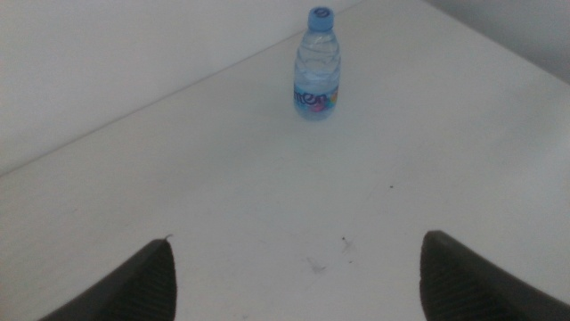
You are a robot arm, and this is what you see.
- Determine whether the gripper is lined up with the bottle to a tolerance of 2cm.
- nope
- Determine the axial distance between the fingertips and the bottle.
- about 43.9cm
